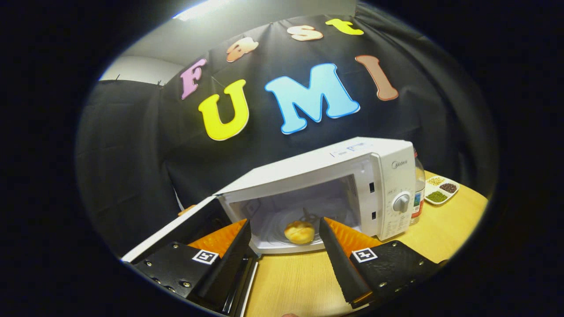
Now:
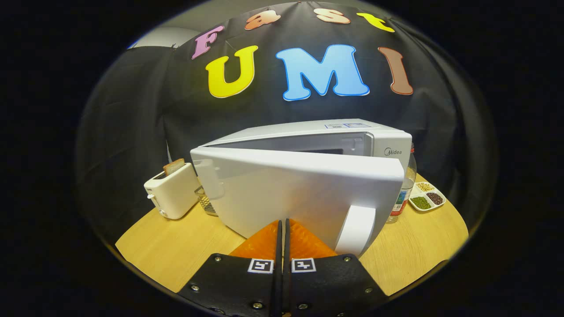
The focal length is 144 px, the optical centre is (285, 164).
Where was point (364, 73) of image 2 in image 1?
[350, 89]
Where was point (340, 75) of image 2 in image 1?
[329, 97]
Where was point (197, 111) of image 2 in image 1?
[199, 155]
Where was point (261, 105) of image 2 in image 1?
[262, 141]
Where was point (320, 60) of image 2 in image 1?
[307, 86]
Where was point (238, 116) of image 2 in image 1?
[241, 155]
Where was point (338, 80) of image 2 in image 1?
[328, 103]
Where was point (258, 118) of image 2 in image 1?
[262, 155]
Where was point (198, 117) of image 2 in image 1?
[201, 161]
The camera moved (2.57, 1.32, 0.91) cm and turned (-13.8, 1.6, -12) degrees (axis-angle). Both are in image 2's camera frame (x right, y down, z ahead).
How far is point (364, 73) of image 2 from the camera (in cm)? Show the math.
In image 1: (350, 89)
Lens distortion: too large to triangulate
Depth by eye ~ 39.5 cm
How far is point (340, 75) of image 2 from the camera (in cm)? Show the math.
In image 1: (329, 97)
Lens distortion: too large to triangulate
Depth by eye ~ 43.2 cm
